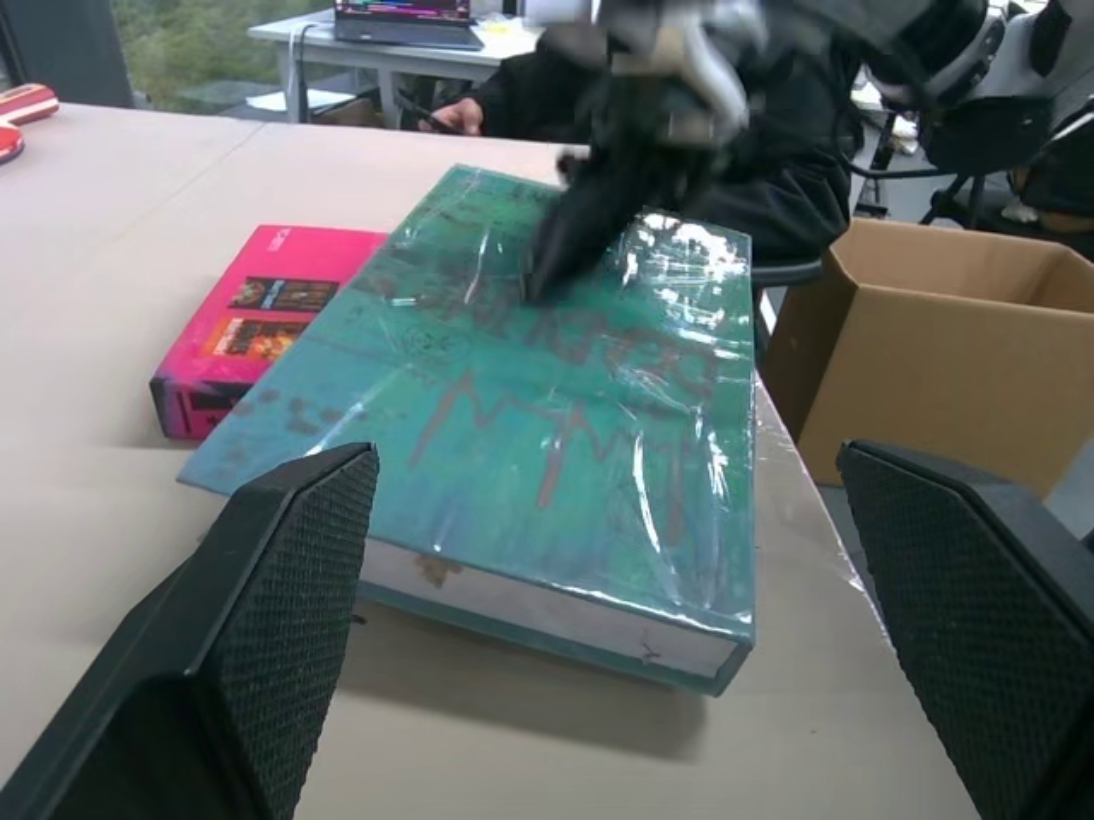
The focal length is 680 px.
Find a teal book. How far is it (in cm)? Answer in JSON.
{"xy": [564, 504], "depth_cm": 19.6}
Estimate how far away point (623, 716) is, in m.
0.19
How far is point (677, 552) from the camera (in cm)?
18.7
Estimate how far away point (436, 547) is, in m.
0.18
